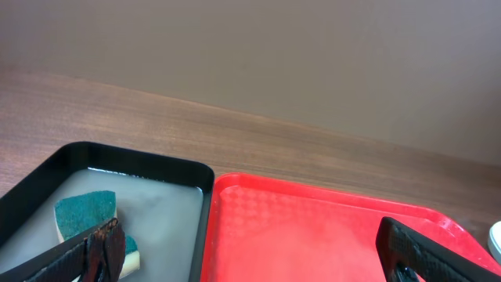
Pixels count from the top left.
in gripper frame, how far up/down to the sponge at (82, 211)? 9.4 centimeters down.
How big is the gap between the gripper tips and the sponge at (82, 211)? Roughly 22.1 centimeters.
